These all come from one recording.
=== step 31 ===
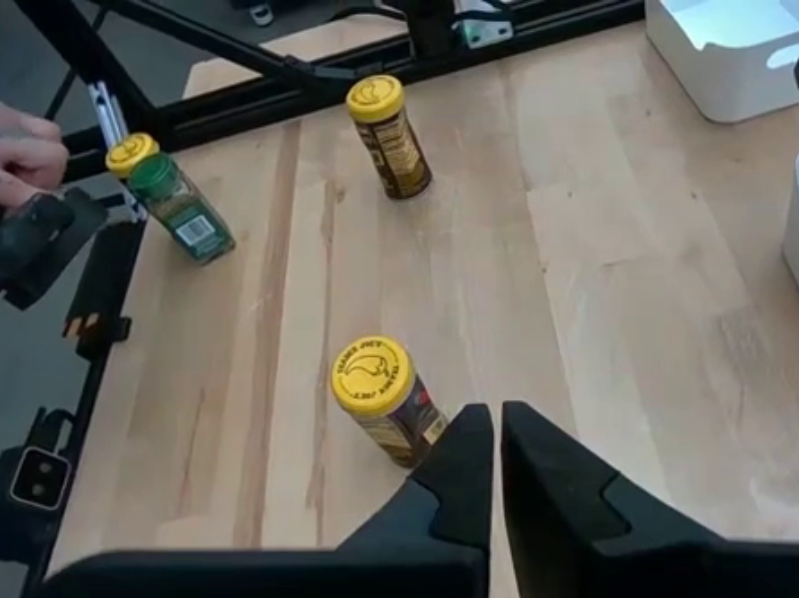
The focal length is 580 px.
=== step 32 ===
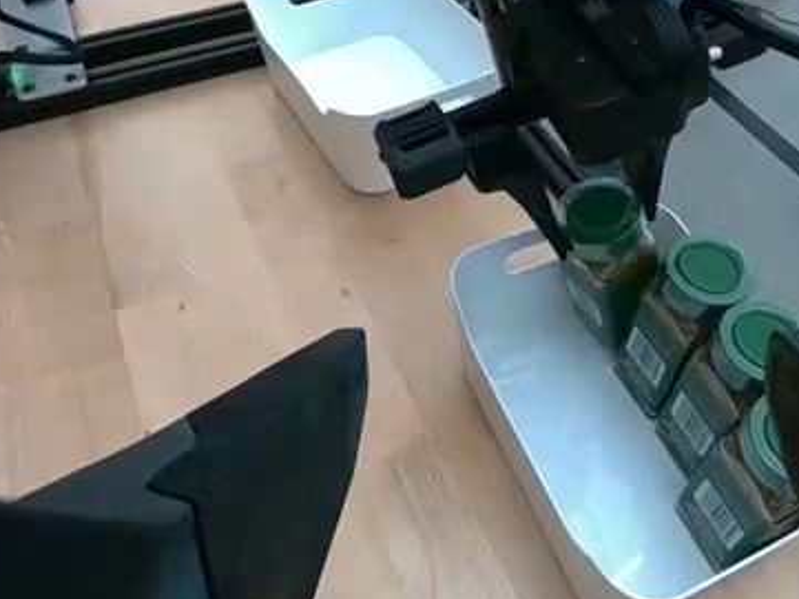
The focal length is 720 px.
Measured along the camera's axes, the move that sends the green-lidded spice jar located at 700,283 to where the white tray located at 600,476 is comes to 4.1 cm to the left, 10.8 cm down and 4.6 cm forward.
